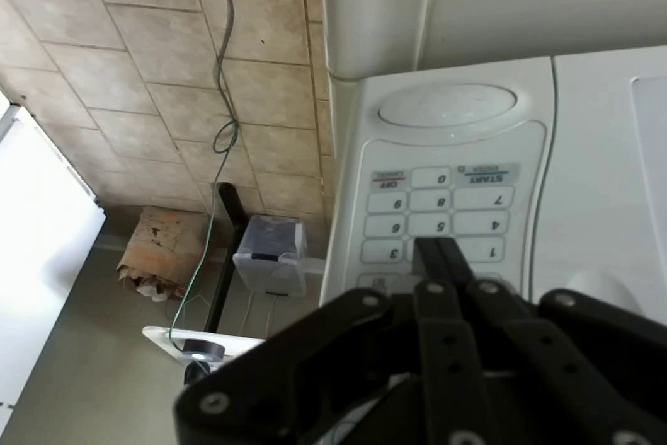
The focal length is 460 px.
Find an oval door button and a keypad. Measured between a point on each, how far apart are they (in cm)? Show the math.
Oval door button: pixel (446, 105), depth ≈ 22.1 cm
Keypad: pixel (428, 225), depth ≈ 19.4 cm
Offset across the image ≈ 5.9 cm
Depth offset = 22.1 − 19.4 = 2.7 cm
Distance = √(offset across the image² + depth offset²) = √(5.9² + 2.7²) = 6.5 cm
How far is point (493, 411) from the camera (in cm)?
7.7
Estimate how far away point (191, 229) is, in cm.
241.7
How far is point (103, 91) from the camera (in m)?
1.75
